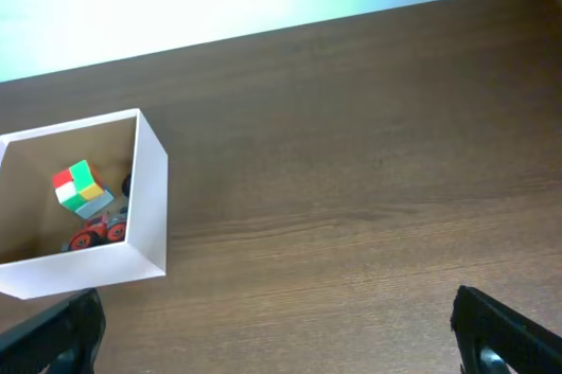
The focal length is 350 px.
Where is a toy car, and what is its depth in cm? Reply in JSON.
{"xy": [104, 230], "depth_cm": 40.8}
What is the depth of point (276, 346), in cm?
36.2
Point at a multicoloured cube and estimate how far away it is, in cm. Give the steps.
Position in the image: (77, 187)
Opposite edges: (65, 169), (94, 211)
Size in pixels = √((94 − 65)² + (211 − 169)²) = 51 px
Real size ≈ 6.8 cm
Distance from the camera = focal length × real size / size in pixels = 350 × 6.8 / 51 = 46.7 cm
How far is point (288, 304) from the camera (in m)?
0.384
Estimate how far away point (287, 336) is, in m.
0.366
